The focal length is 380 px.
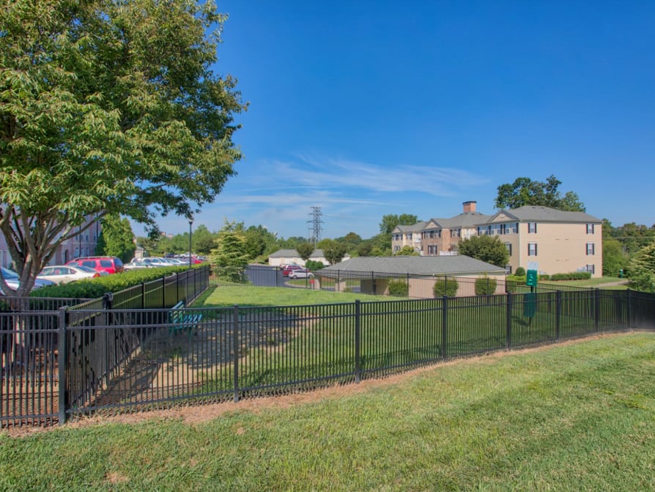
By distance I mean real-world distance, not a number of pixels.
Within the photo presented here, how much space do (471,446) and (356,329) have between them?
2.48 m

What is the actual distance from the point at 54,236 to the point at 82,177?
290 centimetres

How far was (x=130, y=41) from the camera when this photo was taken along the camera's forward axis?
706cm

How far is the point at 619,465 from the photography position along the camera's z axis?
3.65 metres

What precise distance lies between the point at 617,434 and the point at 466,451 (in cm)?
187

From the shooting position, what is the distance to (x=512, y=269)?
4698 centimetres

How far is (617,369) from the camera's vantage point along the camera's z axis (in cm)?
675

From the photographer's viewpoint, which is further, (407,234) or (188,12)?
(407,234)

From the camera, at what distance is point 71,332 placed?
4782mm

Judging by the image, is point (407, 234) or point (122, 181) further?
point (407, 234)

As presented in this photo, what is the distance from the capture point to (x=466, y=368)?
6.79m

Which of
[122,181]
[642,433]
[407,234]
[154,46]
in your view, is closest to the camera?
[642,433]

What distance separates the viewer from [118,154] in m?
5.66

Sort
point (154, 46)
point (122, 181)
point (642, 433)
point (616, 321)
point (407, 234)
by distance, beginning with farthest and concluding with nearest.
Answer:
point (407, 234), point (616, 321), point (154, 46), point (122, 181), point (642, 433)

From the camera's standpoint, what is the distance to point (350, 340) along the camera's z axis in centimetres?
629

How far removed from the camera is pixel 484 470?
11.7 ft

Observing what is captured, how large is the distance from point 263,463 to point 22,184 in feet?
16.1

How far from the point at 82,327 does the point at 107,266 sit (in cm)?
2478

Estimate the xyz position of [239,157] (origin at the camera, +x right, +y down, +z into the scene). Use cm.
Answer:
(-184, -184, 788)

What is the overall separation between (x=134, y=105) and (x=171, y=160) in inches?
42.0

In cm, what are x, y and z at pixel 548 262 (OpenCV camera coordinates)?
(2762, 205, 4694)

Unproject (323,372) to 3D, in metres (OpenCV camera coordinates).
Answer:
(-0.07, 2.00, 5.96)

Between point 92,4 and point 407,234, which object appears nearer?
point 92,4
